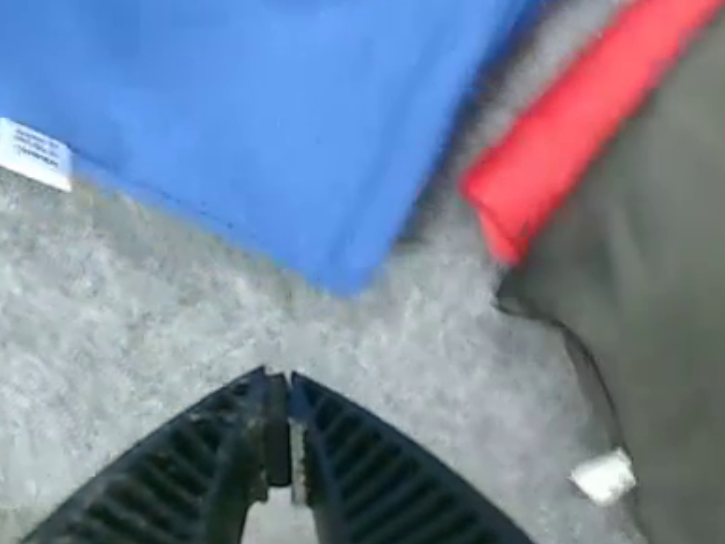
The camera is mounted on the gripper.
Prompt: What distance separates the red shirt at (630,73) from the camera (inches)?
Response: roughly 7.6 in

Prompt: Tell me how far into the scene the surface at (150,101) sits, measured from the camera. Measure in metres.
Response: roughly 0.199 m

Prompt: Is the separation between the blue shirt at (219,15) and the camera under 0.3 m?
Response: yes

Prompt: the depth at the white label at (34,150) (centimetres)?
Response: roughly 20.0 cm

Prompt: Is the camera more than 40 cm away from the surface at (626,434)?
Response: no

